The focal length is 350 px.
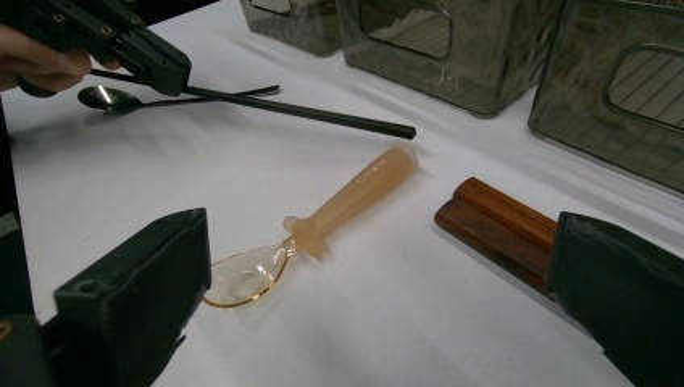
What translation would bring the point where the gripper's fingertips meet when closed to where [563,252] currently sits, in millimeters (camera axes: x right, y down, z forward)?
(39, 6, -37)

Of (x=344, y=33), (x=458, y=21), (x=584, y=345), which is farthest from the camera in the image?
(x=344, y=33)

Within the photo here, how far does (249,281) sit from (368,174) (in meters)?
0.081

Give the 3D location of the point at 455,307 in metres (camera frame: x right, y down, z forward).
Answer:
(0.046, 0.046, 0.143)

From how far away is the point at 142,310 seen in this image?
62 millimetres

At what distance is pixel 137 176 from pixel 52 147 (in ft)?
0.379

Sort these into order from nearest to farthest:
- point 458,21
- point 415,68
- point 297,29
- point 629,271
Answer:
point 629,271 < point 458,21 < point 415,68 < point 297,29

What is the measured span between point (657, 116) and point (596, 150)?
3.2 cm

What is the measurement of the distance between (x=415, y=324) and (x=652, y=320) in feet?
0.297

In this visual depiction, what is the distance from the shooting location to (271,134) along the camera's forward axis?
0.825ft

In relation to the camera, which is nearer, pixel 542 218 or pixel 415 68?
pixel 542 218

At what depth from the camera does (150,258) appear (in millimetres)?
64

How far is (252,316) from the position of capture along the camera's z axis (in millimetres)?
155

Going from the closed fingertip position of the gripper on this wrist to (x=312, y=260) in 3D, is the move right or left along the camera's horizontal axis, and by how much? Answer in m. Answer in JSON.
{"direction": "left", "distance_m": 0.023}

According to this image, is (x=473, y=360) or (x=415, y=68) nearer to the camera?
(x=473, y=360)

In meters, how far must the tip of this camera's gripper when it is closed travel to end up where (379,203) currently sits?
0.077

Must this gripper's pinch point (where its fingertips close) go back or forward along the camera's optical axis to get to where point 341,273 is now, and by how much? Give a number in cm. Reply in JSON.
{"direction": "forward", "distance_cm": 5.1}

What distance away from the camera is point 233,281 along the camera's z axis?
170 millimetres

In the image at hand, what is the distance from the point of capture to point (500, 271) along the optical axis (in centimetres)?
15.0

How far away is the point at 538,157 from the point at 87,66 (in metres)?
0.283

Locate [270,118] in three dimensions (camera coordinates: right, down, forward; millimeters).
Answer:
(-54, -57, 267)

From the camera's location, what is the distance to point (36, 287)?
188 millimetres

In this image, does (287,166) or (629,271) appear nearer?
(629,271)

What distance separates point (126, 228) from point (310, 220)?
11.6 cm

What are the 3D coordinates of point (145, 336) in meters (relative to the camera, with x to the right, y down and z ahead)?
(-0.036, 0.026, 0.063)

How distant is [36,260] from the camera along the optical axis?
0.202 meters

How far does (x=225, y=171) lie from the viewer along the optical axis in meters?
0.231
